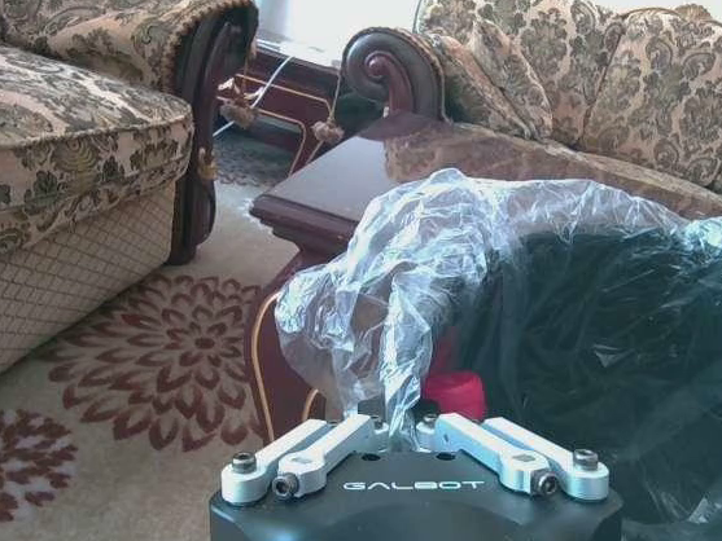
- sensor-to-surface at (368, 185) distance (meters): 0.57
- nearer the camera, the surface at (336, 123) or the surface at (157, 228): surface at (157, 228)
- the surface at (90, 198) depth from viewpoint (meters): 0.77
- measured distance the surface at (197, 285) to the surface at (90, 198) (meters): 0.50
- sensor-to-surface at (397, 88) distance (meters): 1.52
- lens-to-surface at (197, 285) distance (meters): 1.25
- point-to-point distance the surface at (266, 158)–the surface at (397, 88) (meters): 0.98
